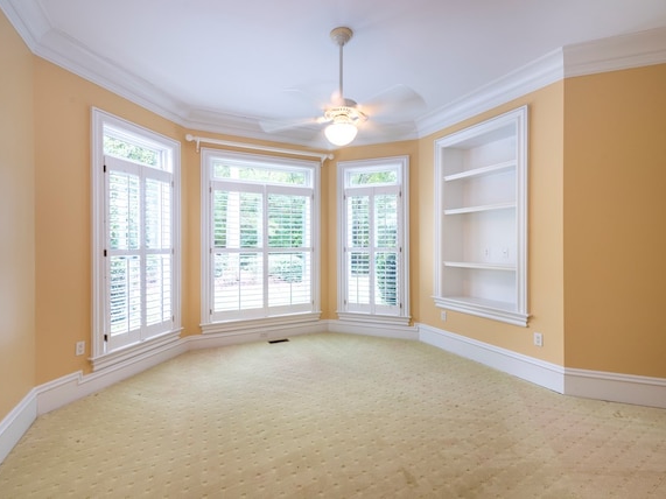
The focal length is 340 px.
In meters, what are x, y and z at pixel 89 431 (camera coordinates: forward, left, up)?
(2.31, 1.70, -1.27)

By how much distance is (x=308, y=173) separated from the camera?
4.96 m

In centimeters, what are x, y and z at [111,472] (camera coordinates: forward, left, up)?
(191, 127, -128)

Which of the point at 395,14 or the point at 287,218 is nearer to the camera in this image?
the point at 395,14

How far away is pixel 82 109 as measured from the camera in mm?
2805

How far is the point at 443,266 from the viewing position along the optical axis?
14.2 ft

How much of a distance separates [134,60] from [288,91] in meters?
1.43

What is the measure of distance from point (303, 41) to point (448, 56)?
4.17 feet

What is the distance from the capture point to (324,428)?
242cm

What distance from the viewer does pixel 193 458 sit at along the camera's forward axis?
2.05 m

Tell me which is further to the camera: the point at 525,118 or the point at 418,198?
the point at 418,198

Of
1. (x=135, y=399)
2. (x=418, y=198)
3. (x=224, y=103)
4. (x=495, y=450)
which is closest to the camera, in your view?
(x=495, y=450)

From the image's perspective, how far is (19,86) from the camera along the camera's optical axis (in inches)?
87.9

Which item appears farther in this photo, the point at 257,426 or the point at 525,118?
the point at 525,118

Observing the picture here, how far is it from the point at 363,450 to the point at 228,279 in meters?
2.81

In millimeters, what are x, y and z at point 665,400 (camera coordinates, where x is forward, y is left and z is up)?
(2770, -2595, -1183)

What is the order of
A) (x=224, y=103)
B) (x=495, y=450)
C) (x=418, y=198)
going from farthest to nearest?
(x=418, y=198)
(x=224, y=103)
(x=495, y=450)

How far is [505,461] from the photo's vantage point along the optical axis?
6.79 ft

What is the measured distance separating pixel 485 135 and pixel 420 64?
1229mm

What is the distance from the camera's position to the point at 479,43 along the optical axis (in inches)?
111

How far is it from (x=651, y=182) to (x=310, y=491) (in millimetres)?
3339

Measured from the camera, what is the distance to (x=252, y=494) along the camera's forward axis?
5.77ft

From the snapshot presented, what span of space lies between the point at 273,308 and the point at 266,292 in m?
0.25
